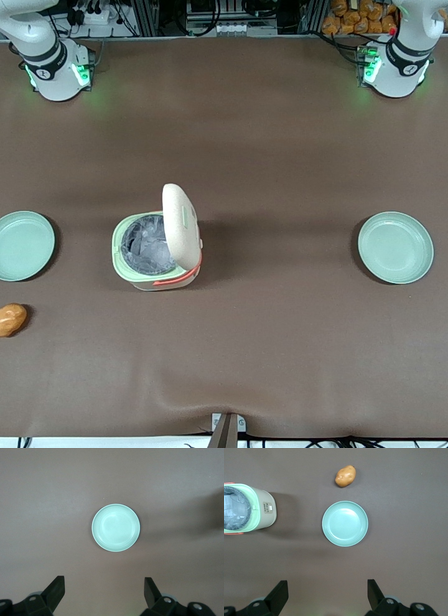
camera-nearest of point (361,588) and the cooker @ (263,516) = the cooker @ (263,516)
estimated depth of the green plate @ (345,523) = 59.5 centimetres
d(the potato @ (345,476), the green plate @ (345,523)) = 19.4 centimetres
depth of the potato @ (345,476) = 52.5 centimetres
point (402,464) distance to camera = 56.0 centimetres
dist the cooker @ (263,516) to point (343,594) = 49.3 centimetres
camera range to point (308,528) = 61.2 centimetres
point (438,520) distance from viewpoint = 58.8 centimetres
